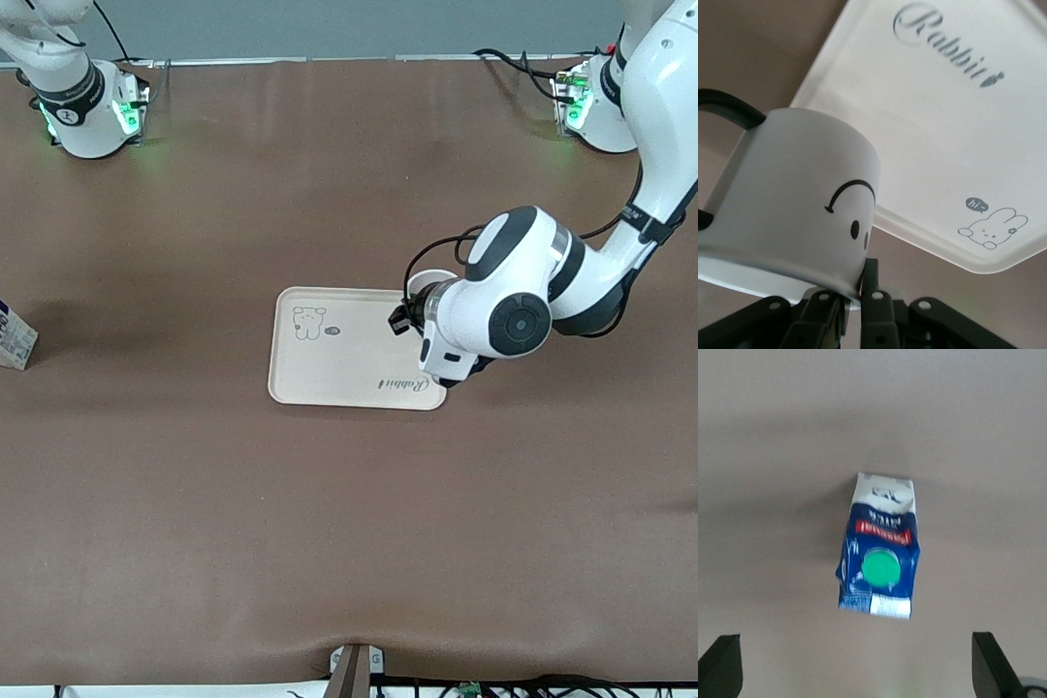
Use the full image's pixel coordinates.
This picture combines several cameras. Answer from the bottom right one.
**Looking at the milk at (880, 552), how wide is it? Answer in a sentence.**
The width across the milk at (880, 552) works out to 70 millimeters.

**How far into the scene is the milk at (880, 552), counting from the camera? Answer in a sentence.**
From the look of it, the milk at (880, 552) is 351 millimeters from the camera.

